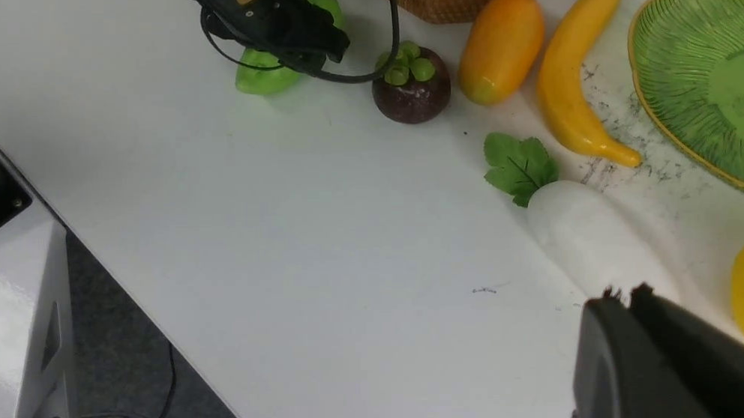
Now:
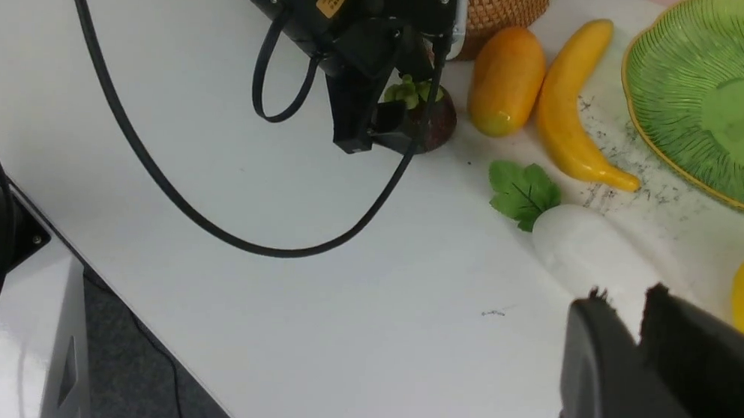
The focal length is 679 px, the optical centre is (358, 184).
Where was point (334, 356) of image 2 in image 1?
[319, 330]
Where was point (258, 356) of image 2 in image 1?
[241, 328]
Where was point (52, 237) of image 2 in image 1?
[33, 200]
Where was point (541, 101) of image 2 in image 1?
[542, 69]
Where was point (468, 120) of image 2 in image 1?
[459, 88]
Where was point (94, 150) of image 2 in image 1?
[77, 110]
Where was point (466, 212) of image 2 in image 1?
[460, 184]
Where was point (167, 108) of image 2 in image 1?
[153, 67]
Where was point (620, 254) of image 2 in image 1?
[617, 234]
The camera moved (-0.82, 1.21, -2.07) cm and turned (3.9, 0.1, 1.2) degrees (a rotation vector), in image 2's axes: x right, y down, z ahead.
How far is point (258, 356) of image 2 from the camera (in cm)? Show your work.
Match in image 1: (241, 328)
Lens distortion: small
Without the rotation = (241, 328) rotated by (-3.9, -0.1, -1.2) degrees = (241, 380)
Shift in y = 380 − 356 = 24 px
Pixels from centre = 380 − 184 = 196 px
Depth = (focal length × move down − pixels from centre × move ahead) ÷ shift = (679 × 1.21 − 196 × (-2.07)) ÷ 24 = (821.59 − (-405.72)) ÷ 24 = 1227.31 ÷ 24 = 51.1 cm
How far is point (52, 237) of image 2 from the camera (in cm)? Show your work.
Match in image 1: (33, 200)
Lens distortion: small
Without the rotation = (33, 200) rotated by (-3.9, -0.1, -1.2) degrees = (31, 253)
Shift in x = 31 − 52 = -21 px
Pixels from centre = 31 − 358 = -327 px
Depth = (focal length × move right − pixels from centre × move ahead) ÷ shift = (679 × (-0.82) − (-327) × (-2.07)) ÷ (-21) = (-556.78 − 676.89) ÷ (-21) = -1233.67 ÷ (-21) = 58.7 cm
